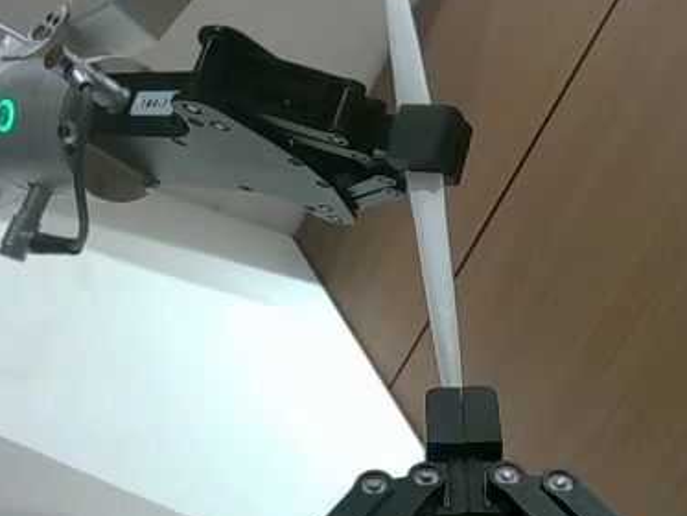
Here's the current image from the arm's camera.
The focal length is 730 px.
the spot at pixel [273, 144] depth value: 22.5 cm
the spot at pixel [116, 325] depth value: 60.5 cm
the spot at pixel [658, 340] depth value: 49.2 cm
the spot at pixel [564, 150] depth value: 61.4 cm
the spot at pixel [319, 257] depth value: 92.4 cm
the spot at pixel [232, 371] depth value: 62.5 cm
